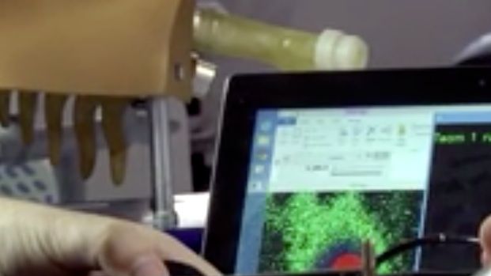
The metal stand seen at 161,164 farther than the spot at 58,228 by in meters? ~0.427 m.
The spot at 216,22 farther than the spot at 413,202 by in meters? ~0.236 m.
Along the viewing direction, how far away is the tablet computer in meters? ~1.188 m.
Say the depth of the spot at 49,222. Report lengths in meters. ~1.066 m.
